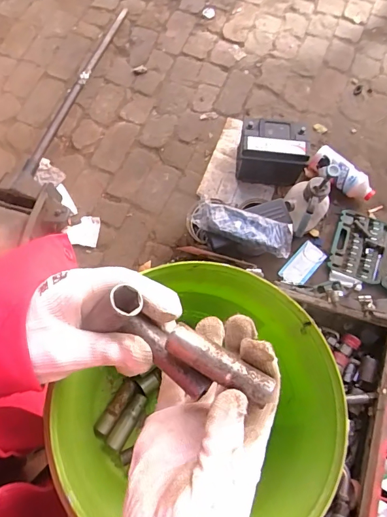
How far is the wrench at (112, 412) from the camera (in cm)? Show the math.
Opposite edges: (133, 379), (97, 435)
True span parallel to the image plane ≈ 9.3 cm
Span in pixels = sqrt((133 - 97)^2 + (435 - 379)^2) = 67 px
Focal length ≈ 390 px
Depth = focal length * true span / span in pixels = 390 * 9.3 / 67 = 54.1 cm
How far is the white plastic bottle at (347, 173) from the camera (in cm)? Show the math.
Opposite edges: (313, 155), (372, 197)
True span parallel to the image plane ≈ 26.8 cm
Span in pixels = sqrt((372 - 313)^2 + (197 - 155)^2) = 72 px
Depth = focal length * true span / span in pixels = 390 * 26.8 / 72 = 145.2 cm
